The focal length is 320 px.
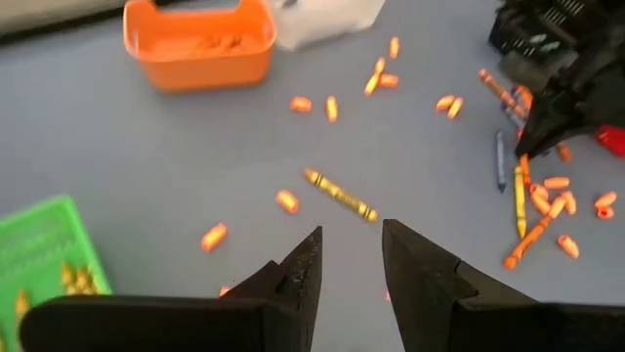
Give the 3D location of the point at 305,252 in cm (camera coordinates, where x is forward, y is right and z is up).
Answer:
(7.9, -0.3, -1.8)

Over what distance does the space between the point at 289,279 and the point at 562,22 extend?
2.283 ft

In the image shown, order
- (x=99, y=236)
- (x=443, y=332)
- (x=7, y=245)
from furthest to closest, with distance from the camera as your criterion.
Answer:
(x=99, y=236)
(x=7, y=245)
(x=443, y=332)

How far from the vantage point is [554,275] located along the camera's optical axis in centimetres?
33.0

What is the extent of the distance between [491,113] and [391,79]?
0.148m

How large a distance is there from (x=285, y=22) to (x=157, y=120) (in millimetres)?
194

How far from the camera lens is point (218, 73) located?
1.176 feet

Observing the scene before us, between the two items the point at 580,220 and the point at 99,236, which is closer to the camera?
the point at 99,236

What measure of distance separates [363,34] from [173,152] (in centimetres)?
32.4

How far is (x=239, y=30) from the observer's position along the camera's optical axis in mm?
417

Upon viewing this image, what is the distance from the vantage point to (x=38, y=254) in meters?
0.253

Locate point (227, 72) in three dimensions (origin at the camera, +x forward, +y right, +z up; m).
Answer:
(0.360, -0.101, 0.121)

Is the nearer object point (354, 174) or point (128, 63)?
point (354, 174)

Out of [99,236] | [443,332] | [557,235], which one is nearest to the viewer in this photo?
[443,332]

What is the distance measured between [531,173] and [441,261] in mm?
401

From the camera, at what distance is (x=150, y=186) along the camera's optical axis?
0.312 meters

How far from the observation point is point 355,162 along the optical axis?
14.21 inches

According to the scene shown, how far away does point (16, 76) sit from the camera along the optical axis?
348 mm

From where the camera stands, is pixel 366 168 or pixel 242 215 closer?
pixel 242 215

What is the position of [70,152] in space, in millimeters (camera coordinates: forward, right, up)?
(316, -247, 27)

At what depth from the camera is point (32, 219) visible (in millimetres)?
232

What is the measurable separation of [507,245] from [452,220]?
0.064m

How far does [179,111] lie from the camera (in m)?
0.358
